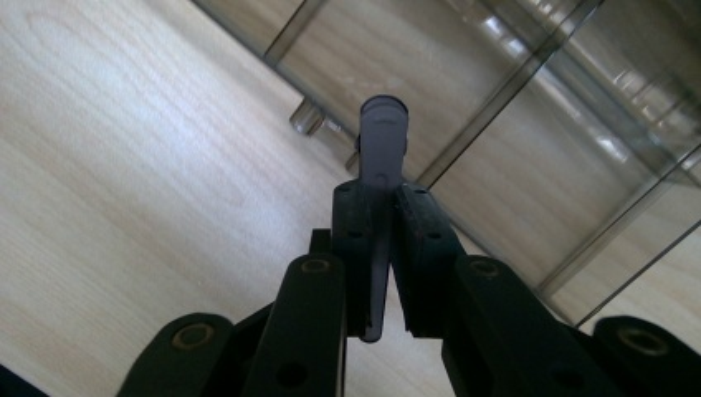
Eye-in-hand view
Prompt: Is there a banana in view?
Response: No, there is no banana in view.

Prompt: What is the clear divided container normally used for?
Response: It is normally used for storing and sorting small items.

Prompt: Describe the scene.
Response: A black gripper is holding a slim, dark grey object with rounded ends above a pale wood-grain surface. A clear, see-through structure with several compartments is at the upper right, with a small metallic cylinder by its edge.

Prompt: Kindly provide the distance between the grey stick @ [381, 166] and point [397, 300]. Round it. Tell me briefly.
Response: 9 cm or so.

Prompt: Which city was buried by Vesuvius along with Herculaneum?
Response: Pompeii

